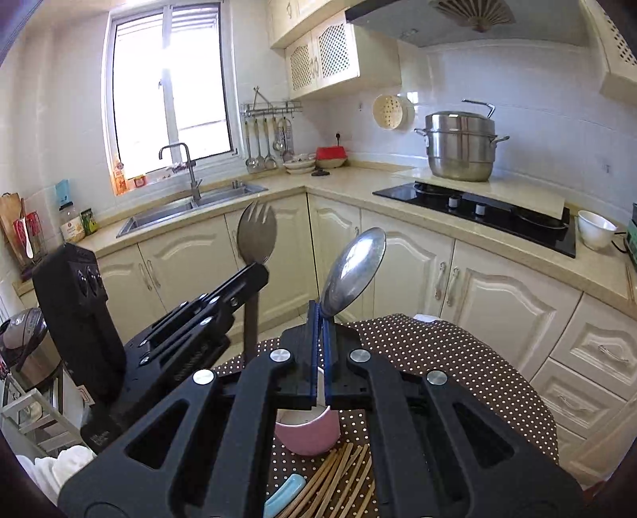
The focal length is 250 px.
Please verify whether the lens is less than 240 centimeters from point 277,186. Return a boolean.
=> True
What depth would a depth sensor at the camera report for point 400,124? I need it in cm.
=> Its depth is about 119.1 centimeters.
What is the distance between the camera and point 412,61? I need it in cm.
=> The depth is 96.5 centimeters.
